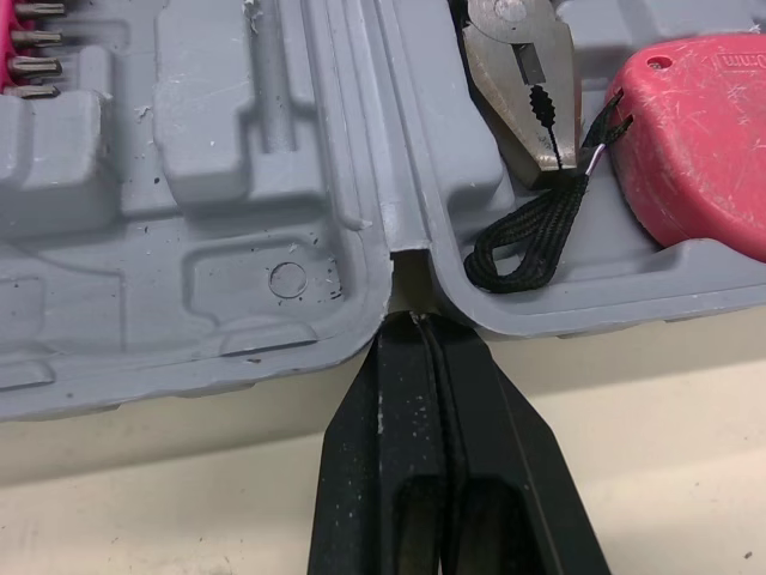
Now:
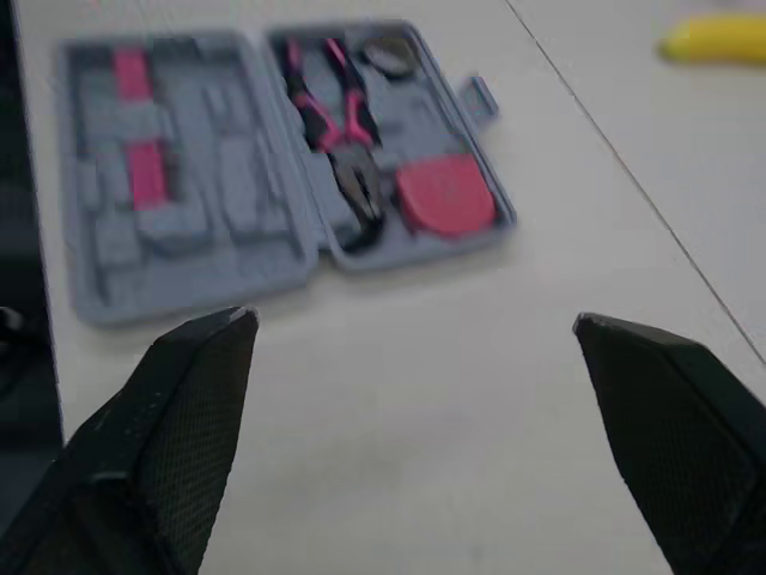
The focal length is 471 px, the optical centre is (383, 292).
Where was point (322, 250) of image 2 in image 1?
[404, 257]
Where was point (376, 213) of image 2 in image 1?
[568, 167]
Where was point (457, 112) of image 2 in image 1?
out of view
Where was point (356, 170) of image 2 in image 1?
[518, 44]
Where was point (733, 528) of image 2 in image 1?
on the gripper
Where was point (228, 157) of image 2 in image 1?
out of view
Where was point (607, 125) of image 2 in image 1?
out of view
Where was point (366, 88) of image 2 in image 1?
out of view
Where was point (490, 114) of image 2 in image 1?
out of view
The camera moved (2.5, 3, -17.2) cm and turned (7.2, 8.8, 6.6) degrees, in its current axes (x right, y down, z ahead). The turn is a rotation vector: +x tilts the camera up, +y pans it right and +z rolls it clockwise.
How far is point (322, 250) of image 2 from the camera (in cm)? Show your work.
Match in image 1: (404, 257)
Lens distortion: small
With the camera's turn undone = (404, 257) rotated by (-7.2, -8.8, -6.6) degrees = (331, 318)
Disparity in y = 318 - 250 = 68 px
Pixels from centre = 318 - 292 = 26 px
Depth = (focal length * move down - pixels from centre * move ahead) / disparity = (471 * 3 - 26 * (-17.2)) / 68 = (1413 - (-447.2)) / 68 = 1860.2 / 68 = 27.4 cm
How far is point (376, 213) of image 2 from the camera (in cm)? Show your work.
Match in image 1: (568, 167)
Lens distortion: small
With the camera's turn undone = (568, 167) rotated by (-7.2, -8.8, -6.6) degrees = (474, 218)
Disparity in x = 474 - 376 = 98 px
Pixels from centre = 474 - 383 = 91 px
Depth = (focal length * move right - pixels from centre * move ahead) / disparity = (471 * 2.5 - 91 * (-17.2)) / 98 = (1177.5 - (-1565.2)) / 98 = 2742.7 / 98 = 28.0 cm
